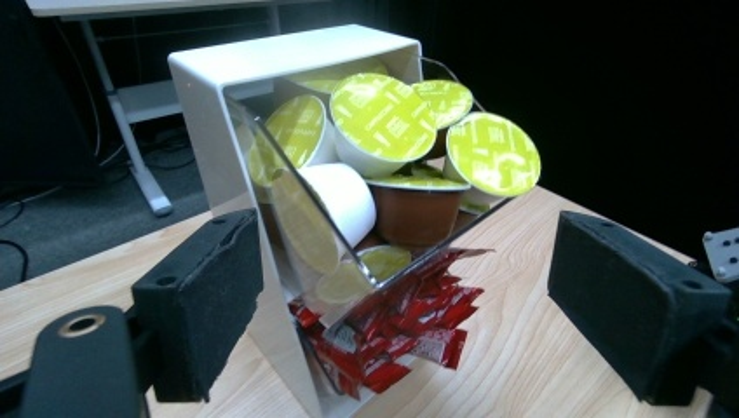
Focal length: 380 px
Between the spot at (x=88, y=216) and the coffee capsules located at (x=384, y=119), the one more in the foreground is the coffee capsules located at (x=384, y=119).
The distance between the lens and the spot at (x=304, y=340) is 25.0 cm.
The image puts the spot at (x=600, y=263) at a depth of 7.7 cm.
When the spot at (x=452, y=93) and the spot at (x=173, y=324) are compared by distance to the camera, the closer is the spot at (x=173, y=324).
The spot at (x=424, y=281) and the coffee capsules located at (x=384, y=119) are 13.2 cm apart.
